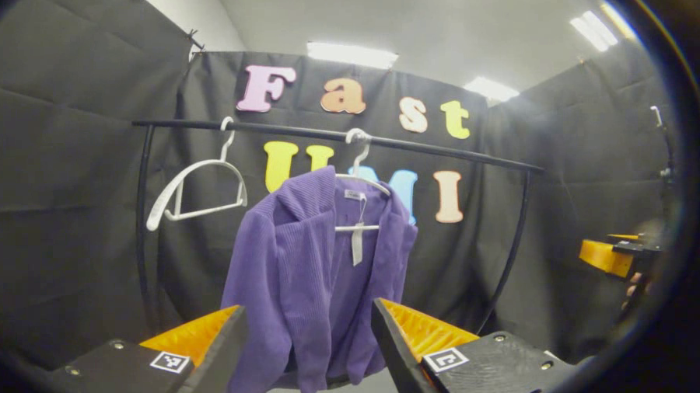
Q1. How long would a straight line from the purple knit cardigan at (302, 270) to the black rail at (426, 147) be? Reply in plain English.
A1. Around 0.353 meters, point to point.

Q2. Find the depth of pixel (299, 7). Reply in plain English.
A2. 2.125 meters.

Q3. What's the range from the camera to the black rail at (426, 147)? Reply in plain English.
A3. It's about 0.481 meters away.

Q4. I need to know which of pixel (279, 16) and the purple knit cardigan at (302, 270) is farther from the camera. Reply in plain English.
A4. Pixel (279, 16) is deeper.

Q5. Which is nearer in depth, pixel (300, 41) or pixel (105, 126)? Reply in plain English.
A5. Closer: pixel (105, 126)

Q6. What's the depth of pixel (182, 69) in this frame? Reply in plain English.
A6. Maybe 1.044 meters.

Q7. Which is at less depth: pixel (94, 190) or pixel (362, 125)? Reply in plain English.
A7. Pixel (94, 190), by the look of it.

